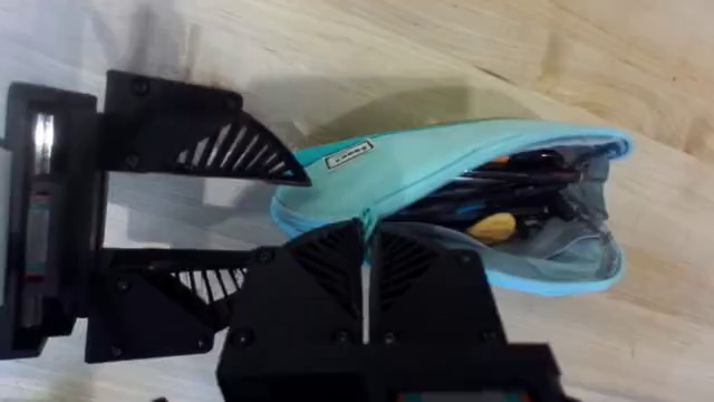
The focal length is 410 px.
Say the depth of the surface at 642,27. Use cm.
32.3 cm.

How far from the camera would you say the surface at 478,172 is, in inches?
10.7 in.

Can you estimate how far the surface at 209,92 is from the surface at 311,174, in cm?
8.0 cm.

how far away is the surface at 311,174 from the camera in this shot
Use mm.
238 mm.

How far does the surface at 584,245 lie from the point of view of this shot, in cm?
28.3 cm.

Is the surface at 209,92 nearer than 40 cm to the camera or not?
Yes.

